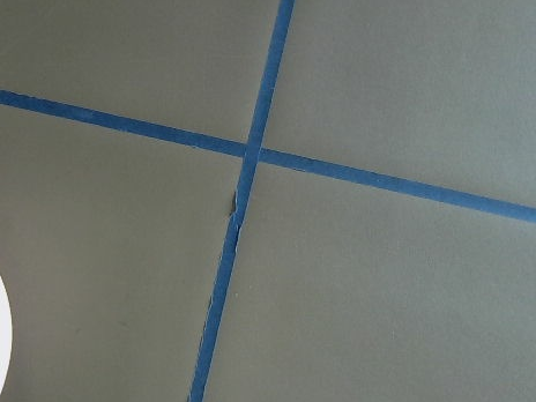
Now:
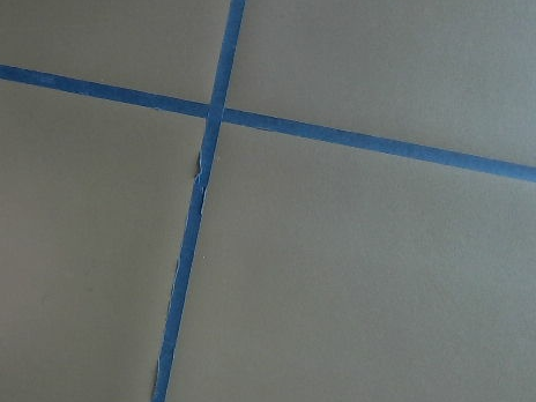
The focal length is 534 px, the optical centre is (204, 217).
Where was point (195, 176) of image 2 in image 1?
[230, 214]
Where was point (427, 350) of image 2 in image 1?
[455, 392]
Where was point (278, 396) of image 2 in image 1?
out of view
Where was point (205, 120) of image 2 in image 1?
[241, 159]
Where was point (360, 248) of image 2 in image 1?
[392, 290]
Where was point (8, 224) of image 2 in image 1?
[44, 257]
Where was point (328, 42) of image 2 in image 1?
[365, 86]
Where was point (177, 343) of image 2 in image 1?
[208, 379]
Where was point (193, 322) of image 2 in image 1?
[224, 359]
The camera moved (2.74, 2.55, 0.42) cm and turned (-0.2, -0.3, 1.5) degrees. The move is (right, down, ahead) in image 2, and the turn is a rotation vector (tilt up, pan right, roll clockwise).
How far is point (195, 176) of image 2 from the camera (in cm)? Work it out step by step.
Match in image 1: (230, 214)
Lens distortion: small
Corrected for the turn = (230, 214) rotated by (0.2, 0.3, -1.5) degrees = (233, 211)
Parallax in x = 233 - 195 = 38 px
Pixels from centre = 233 - 204 = 29 px
Depth = (focal length * move right - pixels from centre * move ahead) / parallax = (534 * 2.74 - 29 * 0.42) / 38 = (1463.16 - 12.18) / 38 = 1450.98 / 38 = 38.2 cm
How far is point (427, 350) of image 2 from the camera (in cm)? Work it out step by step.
Match in image 1: (455, 392)
Lens distortion: small
Corrected for the turn = (455, 392) rotated by (0.2, 0.3, -1.5) degrees = (463, 384)
Parallax in x = 463 - 427 = 36 px
Pixels from centre = 463 - 204 = 259 px
Depth = (focal length * move right - pixels from centre * move ahead) / parallax = (534 * 2.74 - 259 * 0.42) / 36 = (1463.16 - 108.78) / 36 = 1354.38 / 36 = 37.6 cm
